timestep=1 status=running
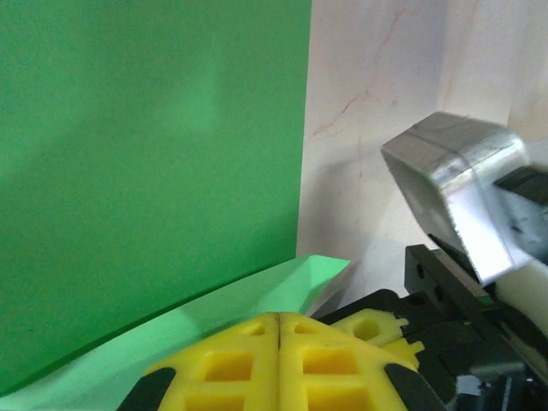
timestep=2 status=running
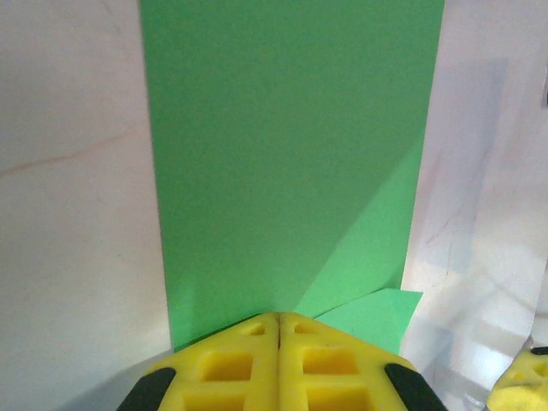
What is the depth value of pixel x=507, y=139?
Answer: 23.3 cm
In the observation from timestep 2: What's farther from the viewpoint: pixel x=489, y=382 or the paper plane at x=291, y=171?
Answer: Pixel x=489, y=382
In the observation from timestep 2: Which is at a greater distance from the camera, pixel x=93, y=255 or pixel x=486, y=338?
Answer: Pixel x=486, y=338
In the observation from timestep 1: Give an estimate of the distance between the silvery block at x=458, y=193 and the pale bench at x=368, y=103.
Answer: 8.1 cm
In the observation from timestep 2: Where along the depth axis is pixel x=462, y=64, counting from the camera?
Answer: 15.7 cm
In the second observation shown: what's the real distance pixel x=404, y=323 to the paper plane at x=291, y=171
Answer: 11.3 cm
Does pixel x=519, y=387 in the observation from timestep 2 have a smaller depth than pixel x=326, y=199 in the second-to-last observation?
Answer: No
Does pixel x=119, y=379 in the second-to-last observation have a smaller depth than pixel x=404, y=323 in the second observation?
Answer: Yes
